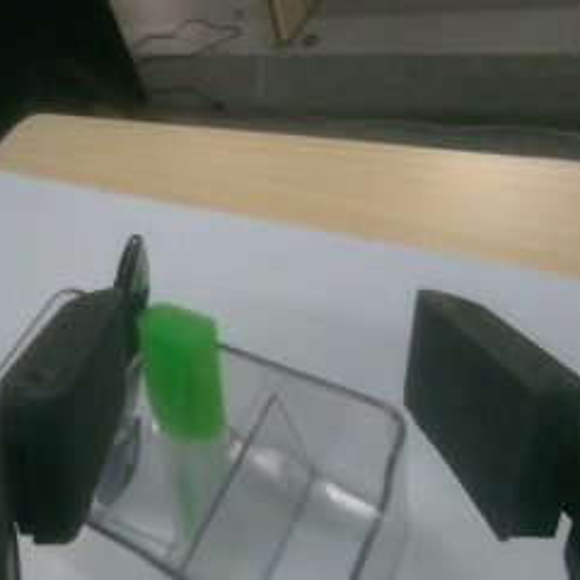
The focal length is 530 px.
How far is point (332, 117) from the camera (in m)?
1.446
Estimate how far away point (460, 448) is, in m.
0.084
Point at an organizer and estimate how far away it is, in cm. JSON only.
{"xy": [308, 513], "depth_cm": 21.6}
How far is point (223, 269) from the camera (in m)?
0.312
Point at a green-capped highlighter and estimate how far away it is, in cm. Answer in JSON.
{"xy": [175, 329], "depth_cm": 13.8}
